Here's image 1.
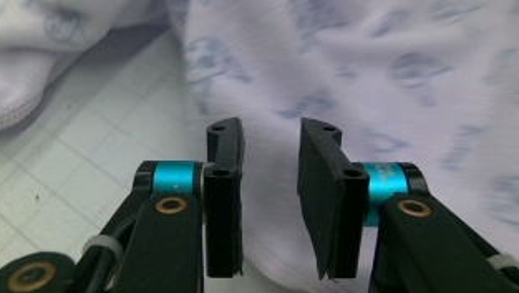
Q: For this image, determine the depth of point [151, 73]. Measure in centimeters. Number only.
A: 18.2
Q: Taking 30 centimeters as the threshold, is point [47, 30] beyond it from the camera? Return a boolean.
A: false
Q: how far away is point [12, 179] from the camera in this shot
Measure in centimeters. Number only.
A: 15.3
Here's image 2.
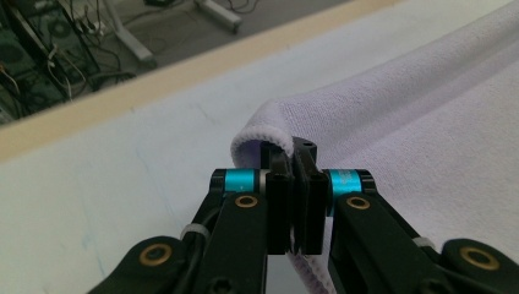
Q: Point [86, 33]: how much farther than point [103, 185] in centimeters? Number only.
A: 137.4
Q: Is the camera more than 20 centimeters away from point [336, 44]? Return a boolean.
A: true
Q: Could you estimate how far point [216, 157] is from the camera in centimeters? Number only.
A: 22.8
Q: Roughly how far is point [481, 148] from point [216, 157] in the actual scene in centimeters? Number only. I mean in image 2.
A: 22.5
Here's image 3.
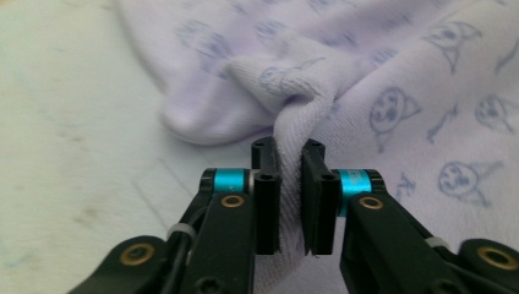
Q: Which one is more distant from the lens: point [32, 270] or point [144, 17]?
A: point [144, 17]
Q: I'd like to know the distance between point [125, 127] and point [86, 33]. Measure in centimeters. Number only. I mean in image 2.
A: 174.9
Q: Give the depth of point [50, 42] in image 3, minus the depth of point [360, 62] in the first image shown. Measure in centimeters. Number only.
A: 5.0
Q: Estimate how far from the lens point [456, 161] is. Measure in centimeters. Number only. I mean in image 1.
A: 15.8
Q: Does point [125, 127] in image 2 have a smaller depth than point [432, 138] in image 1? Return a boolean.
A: false
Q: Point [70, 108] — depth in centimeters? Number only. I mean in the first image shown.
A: 17.1
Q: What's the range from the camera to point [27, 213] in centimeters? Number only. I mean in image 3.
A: 14.9
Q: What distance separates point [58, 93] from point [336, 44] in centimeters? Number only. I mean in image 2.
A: 138.4
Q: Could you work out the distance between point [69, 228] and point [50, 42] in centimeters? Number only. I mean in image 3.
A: 17.3
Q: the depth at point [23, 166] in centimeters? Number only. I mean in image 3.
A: 16.5
